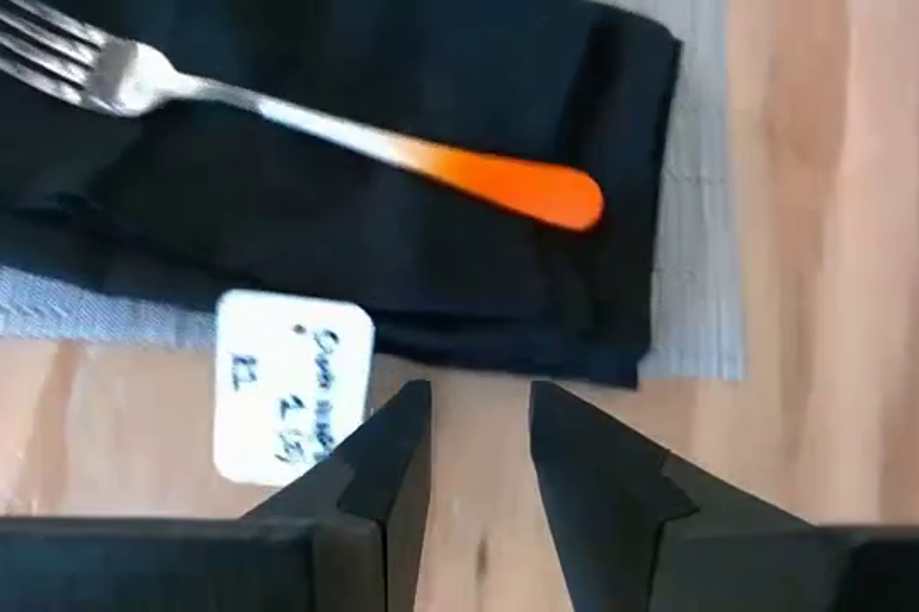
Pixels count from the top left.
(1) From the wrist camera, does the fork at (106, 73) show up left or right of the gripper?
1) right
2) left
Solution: 2)
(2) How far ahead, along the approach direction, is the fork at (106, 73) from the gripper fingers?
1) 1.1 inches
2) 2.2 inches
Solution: 2)
